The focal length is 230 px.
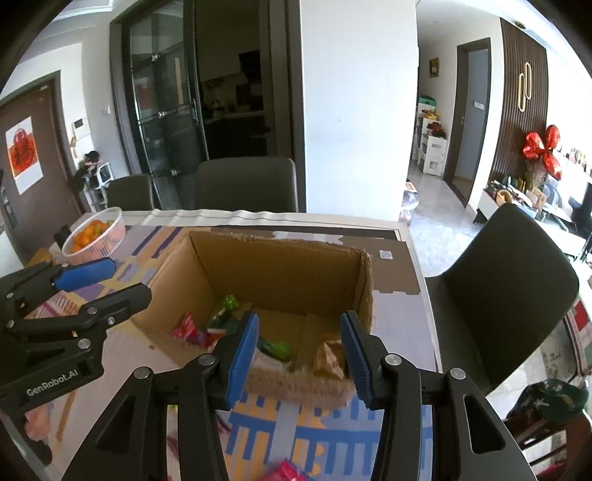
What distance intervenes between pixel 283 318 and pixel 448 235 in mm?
1976

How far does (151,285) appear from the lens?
21.6cm

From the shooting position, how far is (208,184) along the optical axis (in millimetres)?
716

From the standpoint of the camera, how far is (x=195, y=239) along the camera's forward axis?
0.285 metres

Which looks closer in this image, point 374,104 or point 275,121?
point 374,104

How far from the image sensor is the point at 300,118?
1.075m

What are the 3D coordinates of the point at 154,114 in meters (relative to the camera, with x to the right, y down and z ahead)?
(-1.125, -1.085, 1.251)

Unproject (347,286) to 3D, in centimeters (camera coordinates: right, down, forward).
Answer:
(6.1, 4.0, 27.9)

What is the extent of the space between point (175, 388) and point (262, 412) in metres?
0.236

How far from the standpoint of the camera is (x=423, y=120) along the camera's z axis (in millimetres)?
2709

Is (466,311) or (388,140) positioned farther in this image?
(388,140)

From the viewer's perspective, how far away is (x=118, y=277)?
43.1cm

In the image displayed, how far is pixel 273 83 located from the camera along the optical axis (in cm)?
112.0

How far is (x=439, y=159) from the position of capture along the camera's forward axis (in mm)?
2677

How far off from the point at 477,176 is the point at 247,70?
331.7 centimetres

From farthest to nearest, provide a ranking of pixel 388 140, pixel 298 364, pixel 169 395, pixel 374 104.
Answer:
1. pixel 388 140
2. pixel 374 104
3. pixel 298 364
4. pixel 169 395

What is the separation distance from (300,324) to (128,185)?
0.901 m
